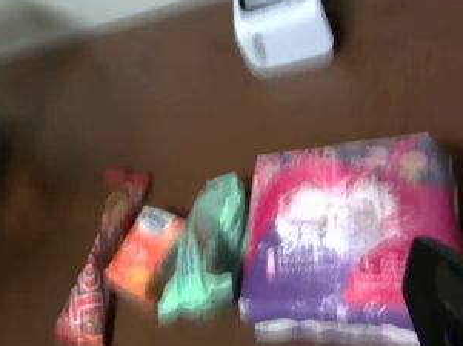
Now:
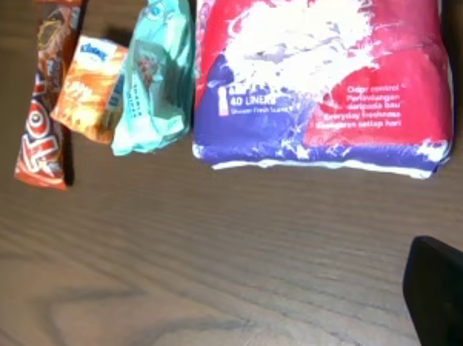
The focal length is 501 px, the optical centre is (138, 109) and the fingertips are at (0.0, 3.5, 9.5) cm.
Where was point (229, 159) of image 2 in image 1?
[273, 316]
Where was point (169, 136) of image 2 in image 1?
[217, 294]
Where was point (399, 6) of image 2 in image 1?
[421, 192]
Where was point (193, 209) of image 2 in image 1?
out of view
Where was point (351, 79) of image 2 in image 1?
[384, 244]
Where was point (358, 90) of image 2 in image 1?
[390, 255]
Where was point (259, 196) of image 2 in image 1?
out of view
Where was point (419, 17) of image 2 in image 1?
[438, 202]
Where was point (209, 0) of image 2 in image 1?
[264, 179]
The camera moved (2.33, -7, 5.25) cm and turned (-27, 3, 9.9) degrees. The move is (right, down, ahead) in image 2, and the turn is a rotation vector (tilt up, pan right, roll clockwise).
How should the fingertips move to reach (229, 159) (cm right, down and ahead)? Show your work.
In image 1: (273, 316)
Lens distortion: small
With the camera's turn undone = (273, 316) rotated by (27, -3, -9.9) degrees = (249, 48)
Parallax in y = 48 - 159 = -111 px
Pixels from centre = 48 - 109 = -61 px
Depth = (focal length * move down - pixels from centre * move ahead) / parallax = (501 * (-7) - (-61) * 5.25) / (-111) = (-3507 - (-320.25)) / (-111) = -3186.75 / (-111) = 28.7 cm
Right of the camera = (x - centre x) * depth / focal length = (229 - 138) * 28.7 / 501 = 5.2 cm
Down from the camera = (y - centre y) * depth / focal length = (159 - 109) * 28.7 / 501 = 2.9 cm
From the fingertips = (right, down, depth) - fingertips = (5.2, 2.9, 28.7) - (0.0, 3.5, 9.5) = (5.2, -0.6, 19.2) cm
Between the fingers? no
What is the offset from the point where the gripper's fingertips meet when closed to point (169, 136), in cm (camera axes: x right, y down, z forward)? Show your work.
In image 1: (217, 294)
Lens distortion: small
With the camera's turn undone = (217, 294) rotated by (27, -3, -9.9) degrees = (196, 37)
Parallax in y = 37 - 136 = -99 px
Pixels from centre = 37 - 109 = -72 px
Depth = (focal length * move down - pixels from centre * move ahead) / parallax = (501 * (-7) - (-72) * 5.25) / (-99) = (-3507 - (-378)) / (-99) = -3129 / (-99) = 31.6 cm
Right of the camera = (x - centre x) * depth / focal length = (169 - 138) * 31.6 / 501 = 2.0 cm
Down from the camera = (y - centre y) * depth / focal length = (136 - 109) * 31.6 / 501 = 1.7 cm
From the fingertips = (right, down, depth) - fingertips = (2.0, 1.7, 31.6) - (0.0, 3.5, 9.5) = (2.0, -1.8, 22.1) cm
Between the fingers? no
